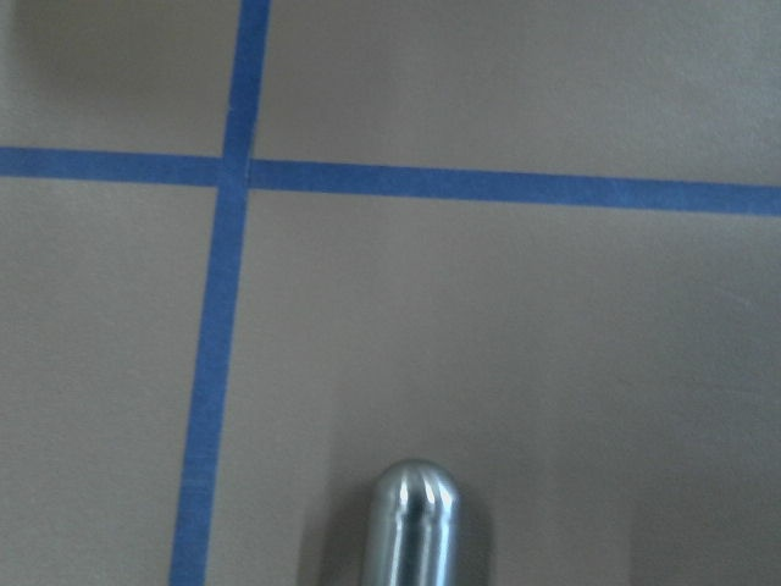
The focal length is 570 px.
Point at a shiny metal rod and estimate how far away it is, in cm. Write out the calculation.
Position in the image: (413, 524)
Edges: (370, 521), (456, 528)
Size in the image = √((456 - 370)² + (528 - 521)²) = 86 px
Real size ≈ 2.2 cm
Depth = focal length · real size / size in the image = 570 · 2.2 / 86 = 14.6 cm
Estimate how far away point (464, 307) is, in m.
0.169
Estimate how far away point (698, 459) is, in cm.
16.1
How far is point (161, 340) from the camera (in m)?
0.168
